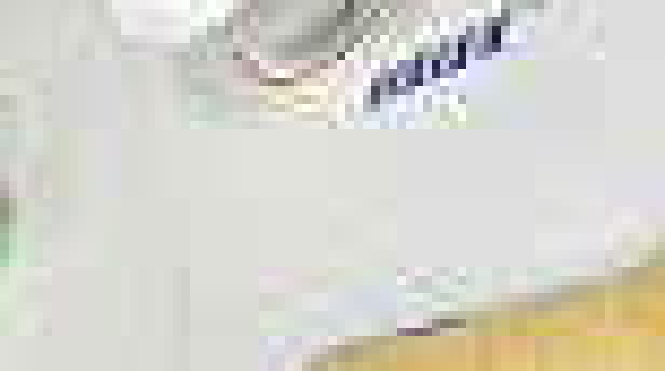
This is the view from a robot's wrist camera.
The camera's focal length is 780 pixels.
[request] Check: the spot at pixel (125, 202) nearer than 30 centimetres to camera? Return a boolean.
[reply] false
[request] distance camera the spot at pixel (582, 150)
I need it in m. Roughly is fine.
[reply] 0.29
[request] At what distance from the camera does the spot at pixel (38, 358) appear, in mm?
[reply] 493
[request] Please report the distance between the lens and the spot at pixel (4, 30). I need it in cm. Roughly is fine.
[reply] 63
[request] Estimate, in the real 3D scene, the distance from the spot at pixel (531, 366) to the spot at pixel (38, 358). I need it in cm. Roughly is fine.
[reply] 32
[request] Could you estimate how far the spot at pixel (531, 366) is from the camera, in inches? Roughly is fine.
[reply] 11
